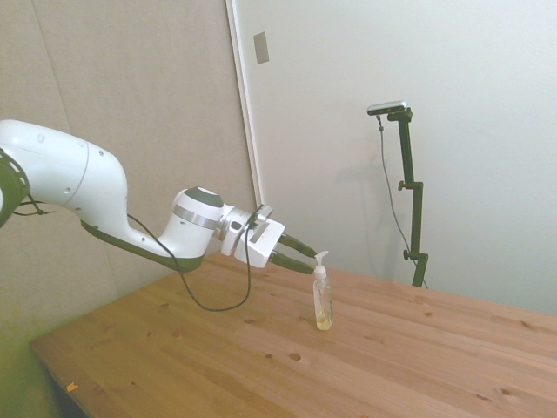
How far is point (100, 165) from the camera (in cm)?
51.9
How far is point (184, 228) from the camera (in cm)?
69.5
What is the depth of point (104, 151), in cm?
53.9
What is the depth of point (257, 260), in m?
0.720
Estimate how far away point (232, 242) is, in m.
0.737
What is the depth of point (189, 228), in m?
0.696
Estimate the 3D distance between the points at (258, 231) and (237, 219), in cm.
6.6
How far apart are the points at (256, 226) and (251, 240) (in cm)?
7.2
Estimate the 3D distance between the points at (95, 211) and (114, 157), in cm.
9.0
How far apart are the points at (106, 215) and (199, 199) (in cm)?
18.8
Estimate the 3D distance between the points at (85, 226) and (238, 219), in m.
0.305
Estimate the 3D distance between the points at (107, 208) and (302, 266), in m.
0.405
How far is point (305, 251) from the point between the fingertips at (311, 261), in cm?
4.5
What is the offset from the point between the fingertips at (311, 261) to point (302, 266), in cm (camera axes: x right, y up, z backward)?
-2.3, -0.4, 4.7
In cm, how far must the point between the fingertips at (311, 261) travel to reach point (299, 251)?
5.3
